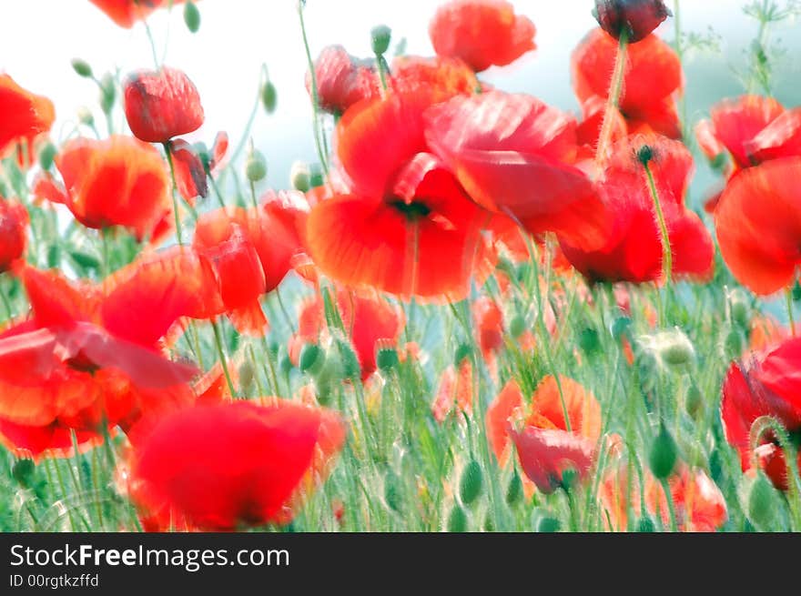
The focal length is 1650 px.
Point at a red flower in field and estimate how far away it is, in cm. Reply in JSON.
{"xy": [230, 464], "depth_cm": 53.5}
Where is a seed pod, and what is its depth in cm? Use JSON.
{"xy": [663, 454], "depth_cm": 58.8}
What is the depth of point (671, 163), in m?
0.72
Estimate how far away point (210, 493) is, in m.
0.54
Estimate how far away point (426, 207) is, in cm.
63.9
